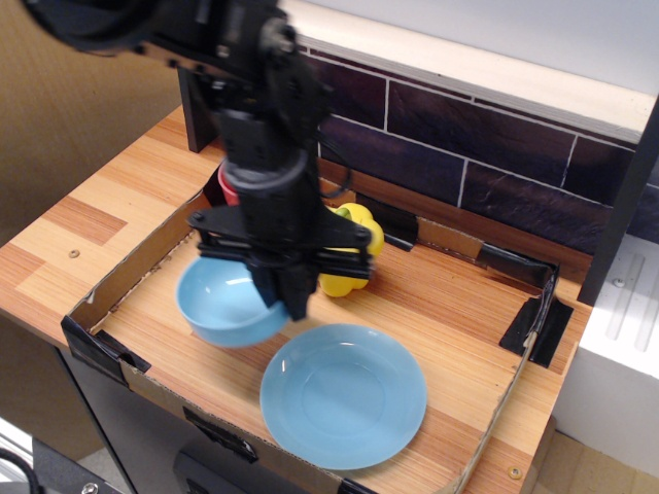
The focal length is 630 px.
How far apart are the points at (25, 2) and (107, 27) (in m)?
0.044
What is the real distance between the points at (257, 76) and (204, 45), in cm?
3.4
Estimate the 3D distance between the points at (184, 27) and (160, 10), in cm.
3.1
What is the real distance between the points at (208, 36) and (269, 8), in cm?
3.6
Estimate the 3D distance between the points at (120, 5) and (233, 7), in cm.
5.8
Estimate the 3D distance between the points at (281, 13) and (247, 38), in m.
0.027
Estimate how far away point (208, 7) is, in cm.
21.8
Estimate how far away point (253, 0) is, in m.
0.231
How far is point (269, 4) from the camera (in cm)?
24.2
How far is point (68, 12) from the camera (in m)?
0.178
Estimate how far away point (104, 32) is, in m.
0.179
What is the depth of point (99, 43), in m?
0.182
